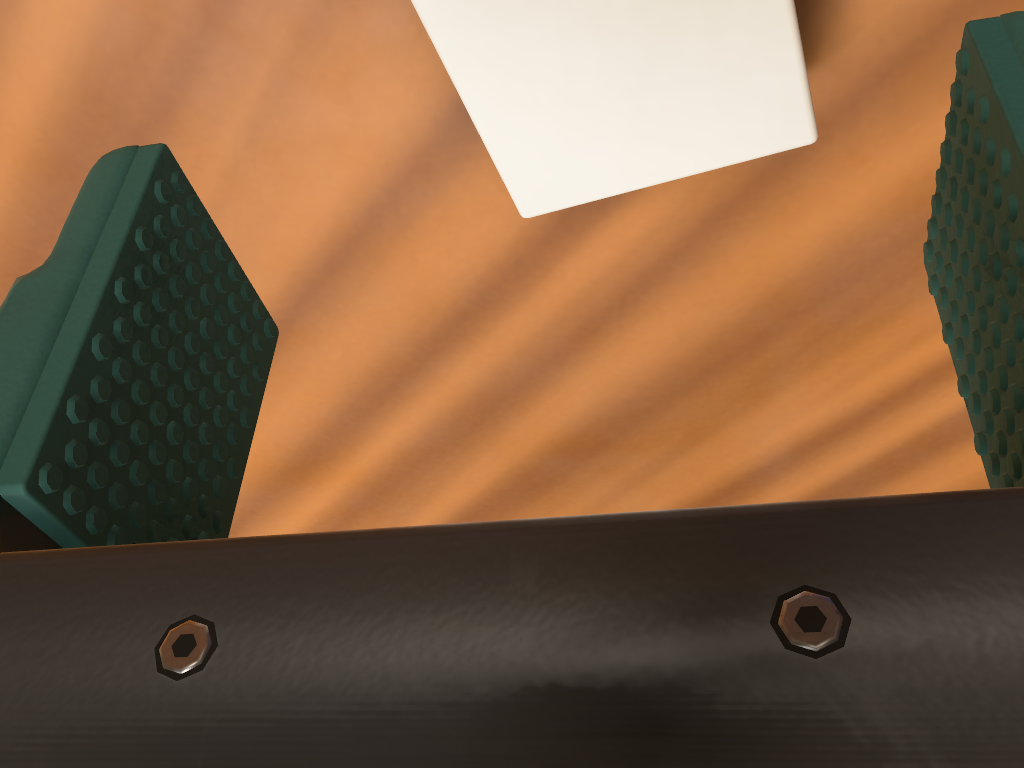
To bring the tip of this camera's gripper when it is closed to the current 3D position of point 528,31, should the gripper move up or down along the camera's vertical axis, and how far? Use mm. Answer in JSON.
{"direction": "up", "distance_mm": 51}

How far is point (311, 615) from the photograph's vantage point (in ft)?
0.226

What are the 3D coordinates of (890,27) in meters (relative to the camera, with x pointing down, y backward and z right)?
(-0.086, -0.233, 0.091)

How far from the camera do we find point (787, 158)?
0.871ft

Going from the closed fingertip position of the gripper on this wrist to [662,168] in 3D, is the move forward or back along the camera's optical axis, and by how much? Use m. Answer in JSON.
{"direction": "forward", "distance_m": 0.106}

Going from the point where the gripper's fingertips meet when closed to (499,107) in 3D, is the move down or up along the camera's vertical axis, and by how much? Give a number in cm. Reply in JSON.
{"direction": "up", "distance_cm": 3.9}

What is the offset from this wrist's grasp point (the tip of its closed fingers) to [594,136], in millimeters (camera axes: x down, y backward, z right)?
(-34, -99, 13)

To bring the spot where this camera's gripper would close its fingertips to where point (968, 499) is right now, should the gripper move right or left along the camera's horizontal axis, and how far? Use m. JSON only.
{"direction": "right", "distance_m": 0.024}

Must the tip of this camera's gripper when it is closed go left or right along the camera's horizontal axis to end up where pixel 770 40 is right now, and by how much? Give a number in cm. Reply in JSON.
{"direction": "right", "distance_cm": 4.9}

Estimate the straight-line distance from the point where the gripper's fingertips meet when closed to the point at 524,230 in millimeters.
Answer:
164

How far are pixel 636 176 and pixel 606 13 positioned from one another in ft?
0.146

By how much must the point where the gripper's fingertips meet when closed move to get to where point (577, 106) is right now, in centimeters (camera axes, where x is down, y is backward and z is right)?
(-3.9, -9.3, 0.9)

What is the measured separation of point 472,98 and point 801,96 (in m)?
0.074

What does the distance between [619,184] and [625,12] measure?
0.046 m

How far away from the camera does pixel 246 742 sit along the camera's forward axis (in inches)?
2.53

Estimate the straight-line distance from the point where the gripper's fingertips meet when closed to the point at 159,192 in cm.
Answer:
5.1

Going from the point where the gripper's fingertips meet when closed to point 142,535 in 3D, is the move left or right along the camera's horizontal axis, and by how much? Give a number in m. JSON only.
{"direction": "left", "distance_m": 0.049}

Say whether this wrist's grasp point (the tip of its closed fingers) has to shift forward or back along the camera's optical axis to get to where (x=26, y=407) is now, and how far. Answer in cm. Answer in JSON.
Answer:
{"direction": "back", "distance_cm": 3.0}

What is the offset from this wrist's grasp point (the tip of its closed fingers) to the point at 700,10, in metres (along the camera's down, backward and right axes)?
(-0.053, -0.073, 0.033)

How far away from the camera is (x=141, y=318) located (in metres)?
0.113
